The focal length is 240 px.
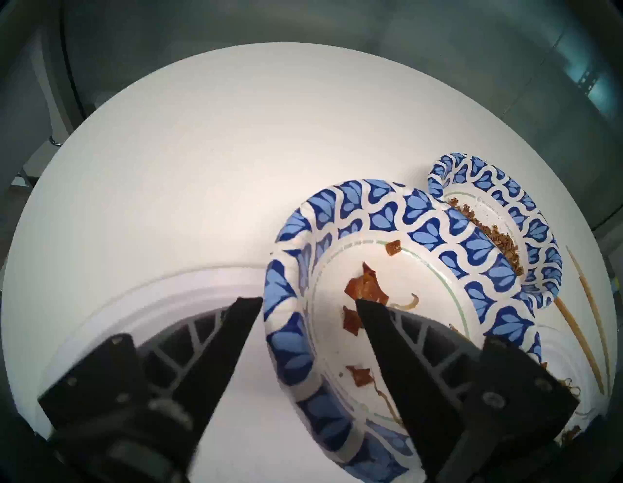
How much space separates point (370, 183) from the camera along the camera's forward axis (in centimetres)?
16.5

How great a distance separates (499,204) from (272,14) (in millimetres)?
627

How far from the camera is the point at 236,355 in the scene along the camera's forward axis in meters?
0.089

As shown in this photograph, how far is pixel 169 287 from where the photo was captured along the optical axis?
0.510 ft

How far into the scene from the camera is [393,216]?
0.582 feet

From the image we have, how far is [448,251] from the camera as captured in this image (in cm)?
17.8

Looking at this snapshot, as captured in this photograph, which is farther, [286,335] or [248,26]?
[248,26]

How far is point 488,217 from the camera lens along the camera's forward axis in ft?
0.855

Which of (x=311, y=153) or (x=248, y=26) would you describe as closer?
(x=311, y=153)

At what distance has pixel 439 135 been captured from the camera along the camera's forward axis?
329 millimetres

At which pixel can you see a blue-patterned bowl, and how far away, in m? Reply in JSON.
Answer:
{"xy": [417, 229], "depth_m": 0.181}

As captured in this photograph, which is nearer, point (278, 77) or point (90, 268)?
point (90, 268)

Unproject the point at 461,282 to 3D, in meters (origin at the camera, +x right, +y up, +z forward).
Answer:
(0.119, -0.033, 0.175)

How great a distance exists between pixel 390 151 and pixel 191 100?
25.0 cm

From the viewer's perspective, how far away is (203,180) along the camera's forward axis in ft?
0.677

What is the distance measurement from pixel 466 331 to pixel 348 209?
0.412ft

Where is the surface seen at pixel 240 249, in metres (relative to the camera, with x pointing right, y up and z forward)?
(-0.053, -0.007, 0.181)

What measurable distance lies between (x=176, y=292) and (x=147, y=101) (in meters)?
0.247
